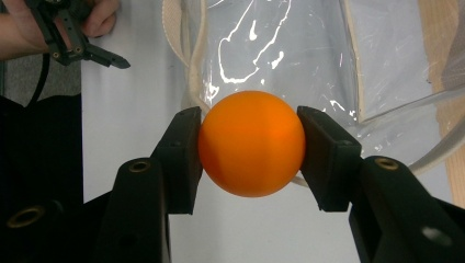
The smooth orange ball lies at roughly 9 centimeters from the camera.
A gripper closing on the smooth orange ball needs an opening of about 4 centimeters.
